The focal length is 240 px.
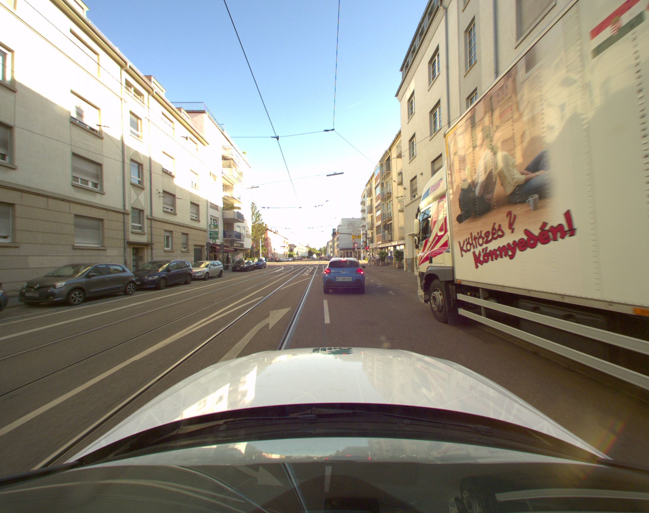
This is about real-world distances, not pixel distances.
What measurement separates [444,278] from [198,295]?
960 centimetres

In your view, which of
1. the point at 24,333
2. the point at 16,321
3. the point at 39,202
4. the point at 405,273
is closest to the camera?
the point at 24,333

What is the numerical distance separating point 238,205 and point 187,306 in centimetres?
3305

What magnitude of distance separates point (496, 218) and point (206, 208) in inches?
1160

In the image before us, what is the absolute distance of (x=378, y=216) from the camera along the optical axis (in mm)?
33520

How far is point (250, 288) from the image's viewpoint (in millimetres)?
11863

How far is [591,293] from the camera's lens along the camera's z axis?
7.48 ft

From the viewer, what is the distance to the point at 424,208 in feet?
20.6

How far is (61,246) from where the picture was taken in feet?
39.7

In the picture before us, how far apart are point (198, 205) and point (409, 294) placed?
24.6 metres

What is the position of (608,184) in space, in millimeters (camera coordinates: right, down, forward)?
(2406, -595, 2089)

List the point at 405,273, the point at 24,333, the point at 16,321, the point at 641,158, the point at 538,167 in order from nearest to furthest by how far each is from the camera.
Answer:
the point at 641,158
the point at 538,167
the point at 24,333
the point at 16,321
the point at 405,273

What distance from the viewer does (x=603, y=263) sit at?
7.11 ft

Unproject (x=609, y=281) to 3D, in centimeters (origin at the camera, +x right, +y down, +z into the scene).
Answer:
(245, 23, 212)

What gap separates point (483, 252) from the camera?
3752mm

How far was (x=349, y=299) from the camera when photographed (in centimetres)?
837

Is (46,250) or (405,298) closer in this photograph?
(405,298)

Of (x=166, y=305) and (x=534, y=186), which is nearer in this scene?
(x=534, y=186)

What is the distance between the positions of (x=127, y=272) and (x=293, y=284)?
7.88 metres

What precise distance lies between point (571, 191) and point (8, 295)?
12876 mm

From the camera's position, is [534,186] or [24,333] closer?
[534,186]

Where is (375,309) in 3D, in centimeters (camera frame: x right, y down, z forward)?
(133, 153, 695)

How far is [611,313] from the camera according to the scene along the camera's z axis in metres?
2.27
